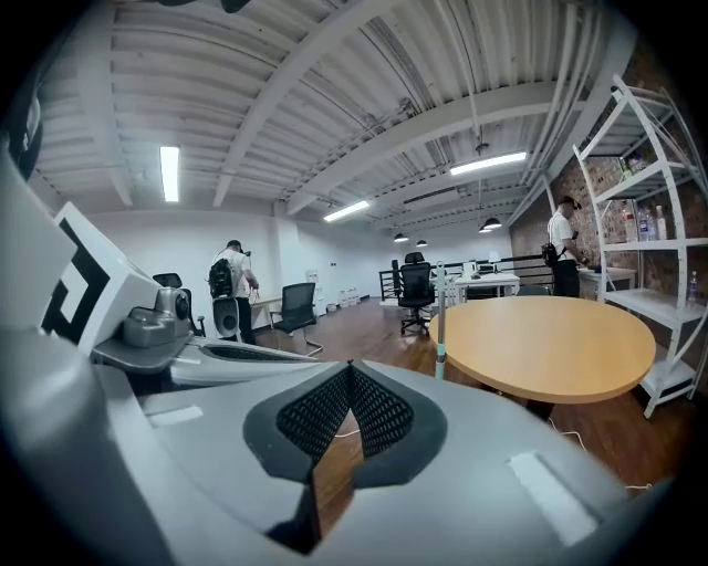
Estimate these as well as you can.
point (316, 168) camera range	2.50 m.
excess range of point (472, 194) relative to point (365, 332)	1.04 m.
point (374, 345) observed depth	2.12 m.
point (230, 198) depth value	2.65 m.
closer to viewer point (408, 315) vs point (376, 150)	Point (376, 150).
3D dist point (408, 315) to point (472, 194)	3.78 m.
